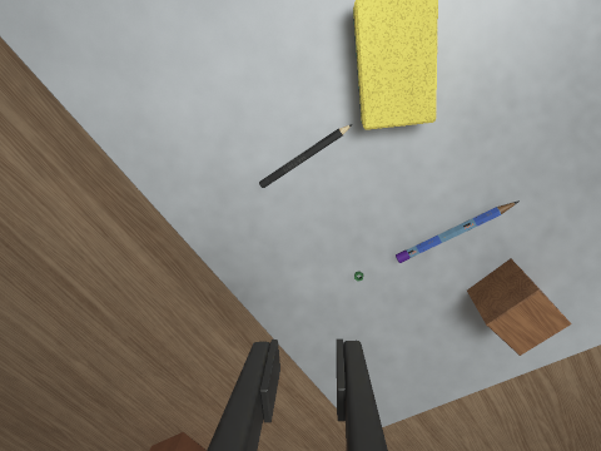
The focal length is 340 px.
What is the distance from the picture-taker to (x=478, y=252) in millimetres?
349

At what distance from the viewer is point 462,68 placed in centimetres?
27.6

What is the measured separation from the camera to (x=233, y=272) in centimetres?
39.1

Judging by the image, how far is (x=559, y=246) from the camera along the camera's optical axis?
0.336m

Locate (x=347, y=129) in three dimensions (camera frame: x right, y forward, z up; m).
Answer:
(0.044, 0.304, 0.087)

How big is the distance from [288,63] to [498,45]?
0.177m

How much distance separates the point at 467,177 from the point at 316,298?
212 millimetres

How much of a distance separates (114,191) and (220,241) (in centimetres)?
83.3

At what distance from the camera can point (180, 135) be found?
33.0 cm

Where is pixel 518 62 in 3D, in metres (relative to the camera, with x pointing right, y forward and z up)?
(0.186, 0.269, 0.139)

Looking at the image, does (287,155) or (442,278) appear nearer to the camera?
(287,155)

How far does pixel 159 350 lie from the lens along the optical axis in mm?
1331

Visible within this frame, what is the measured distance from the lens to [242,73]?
11.81 inches

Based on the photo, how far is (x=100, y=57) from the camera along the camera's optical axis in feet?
1.011

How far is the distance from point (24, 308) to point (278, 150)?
4.574ft
